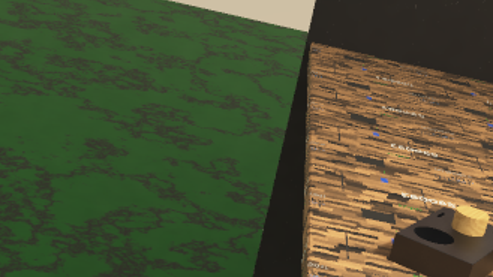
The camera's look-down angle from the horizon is 17 deg.
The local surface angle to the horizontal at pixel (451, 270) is 90 deg.
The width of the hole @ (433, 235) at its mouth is 4.4 centimeters.
